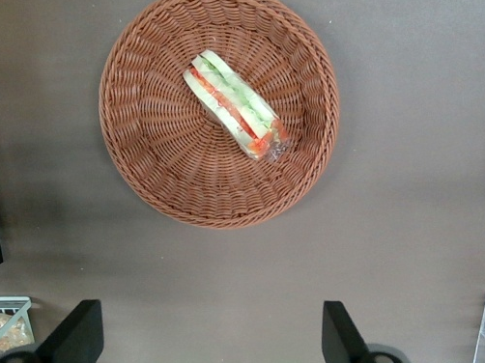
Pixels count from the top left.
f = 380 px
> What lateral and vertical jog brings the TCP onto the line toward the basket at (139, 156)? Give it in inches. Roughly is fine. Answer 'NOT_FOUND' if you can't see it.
In its own frame, the gripper should go toward the basket at (139, 156) by 5 inches to the left and 1 inch up.
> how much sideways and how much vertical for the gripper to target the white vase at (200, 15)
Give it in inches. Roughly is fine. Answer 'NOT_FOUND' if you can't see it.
NOT_FOUND
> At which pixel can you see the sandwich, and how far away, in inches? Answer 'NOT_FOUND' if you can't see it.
(236, 107), 16 inches
